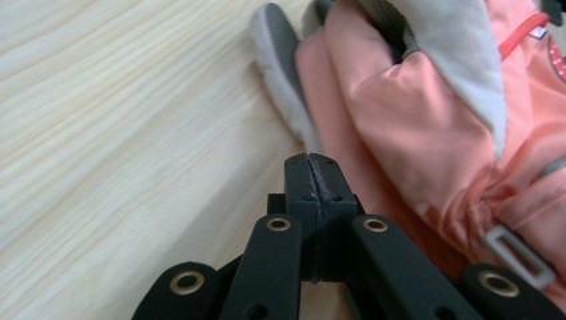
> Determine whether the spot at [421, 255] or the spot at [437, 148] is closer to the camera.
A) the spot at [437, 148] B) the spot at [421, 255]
B
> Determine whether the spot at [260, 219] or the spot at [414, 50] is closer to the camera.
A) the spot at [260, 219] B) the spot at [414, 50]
A
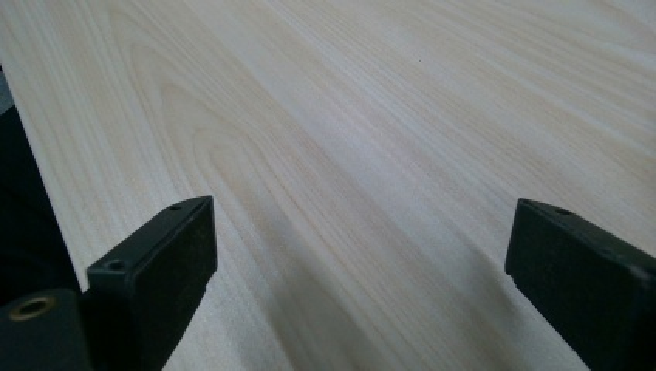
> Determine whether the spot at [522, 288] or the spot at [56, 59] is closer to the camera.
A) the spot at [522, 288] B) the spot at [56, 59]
A
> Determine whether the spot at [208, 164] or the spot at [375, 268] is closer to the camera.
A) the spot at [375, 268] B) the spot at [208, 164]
A
